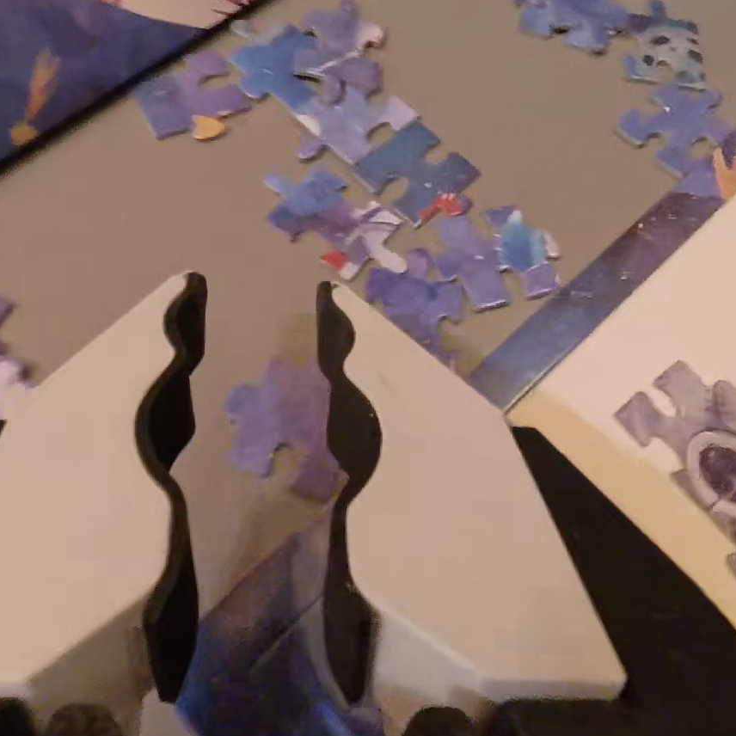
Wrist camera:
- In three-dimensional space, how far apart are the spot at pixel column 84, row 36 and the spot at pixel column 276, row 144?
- 6.3 centimeters.
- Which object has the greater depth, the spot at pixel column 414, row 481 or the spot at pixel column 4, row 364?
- The spot at pixel column 4, row 364.
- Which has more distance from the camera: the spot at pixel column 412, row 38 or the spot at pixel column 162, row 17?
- The spot at pixel column 412, row 38.
